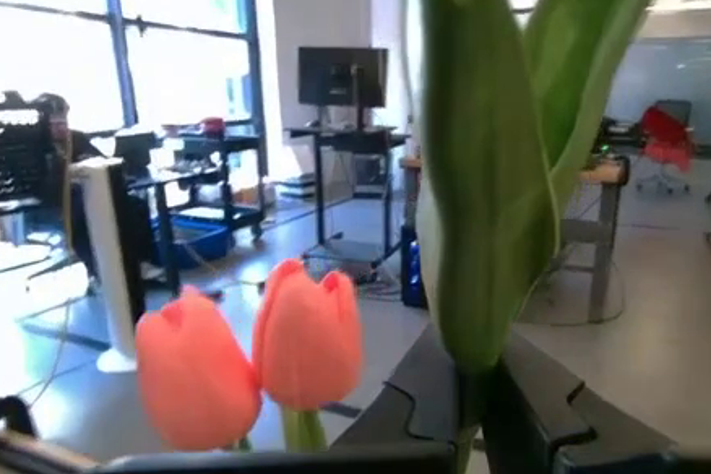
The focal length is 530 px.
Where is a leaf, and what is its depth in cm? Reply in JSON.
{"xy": [487, 224], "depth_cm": 7.5}
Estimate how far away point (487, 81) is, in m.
0.067
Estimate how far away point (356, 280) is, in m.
3.585
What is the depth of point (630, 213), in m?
5.437
